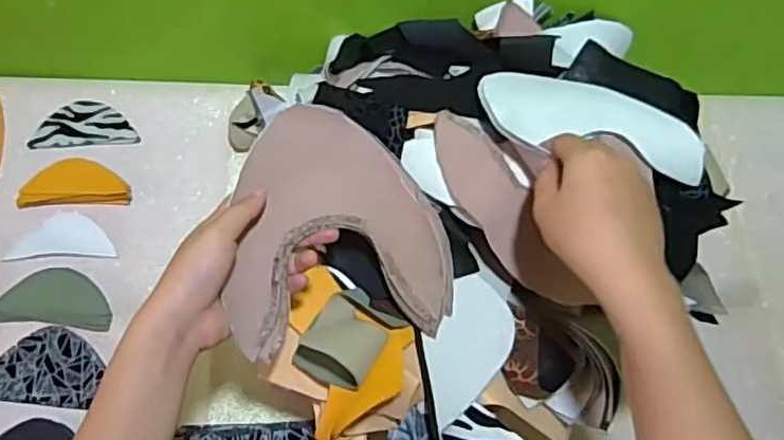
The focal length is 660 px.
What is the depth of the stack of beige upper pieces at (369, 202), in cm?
47.3
